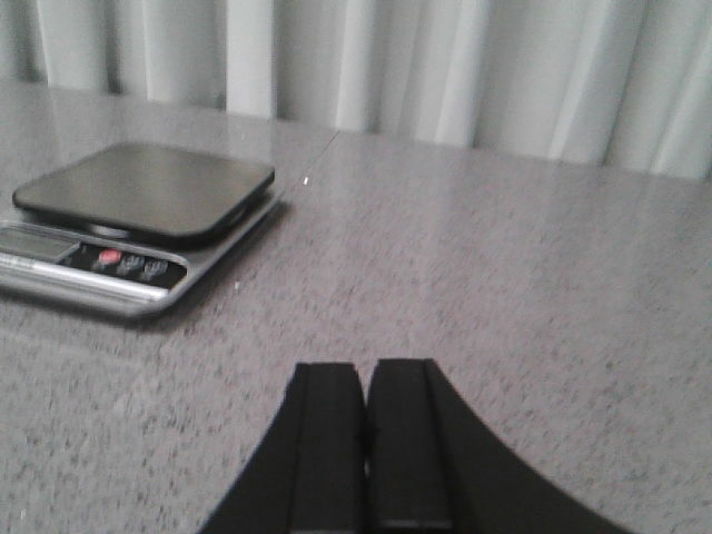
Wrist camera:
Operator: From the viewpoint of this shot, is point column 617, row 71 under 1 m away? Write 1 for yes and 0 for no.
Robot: 1
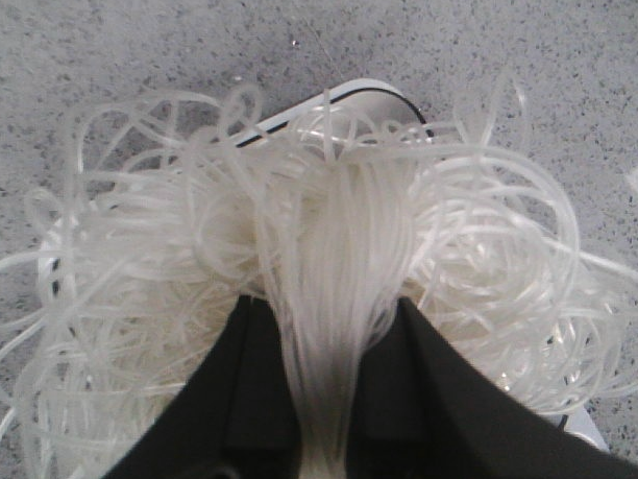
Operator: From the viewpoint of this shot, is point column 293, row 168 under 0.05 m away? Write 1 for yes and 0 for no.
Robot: 0
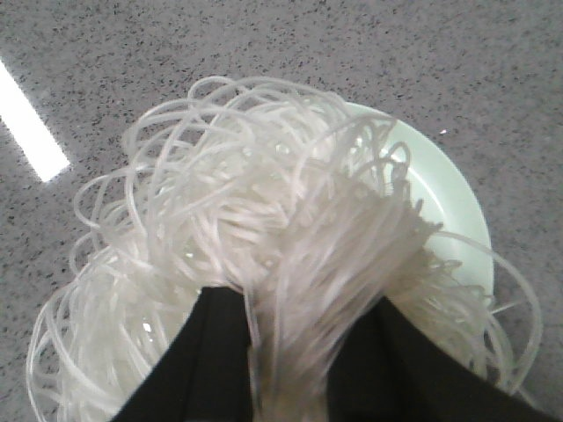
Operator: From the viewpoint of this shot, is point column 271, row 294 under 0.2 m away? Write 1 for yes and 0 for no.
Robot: 1
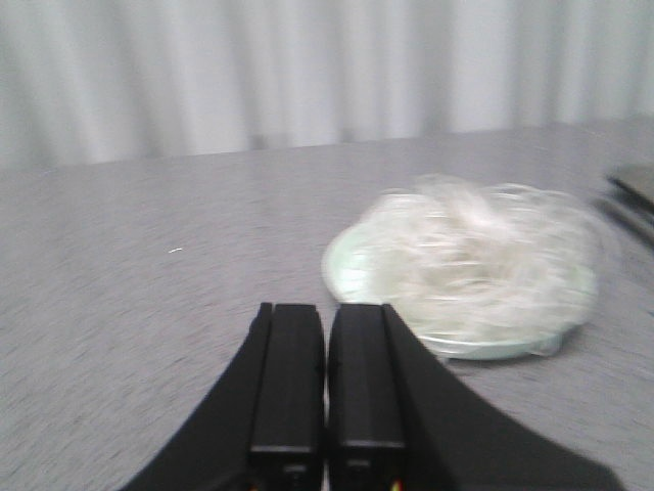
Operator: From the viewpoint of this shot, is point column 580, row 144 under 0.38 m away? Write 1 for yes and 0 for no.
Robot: 0
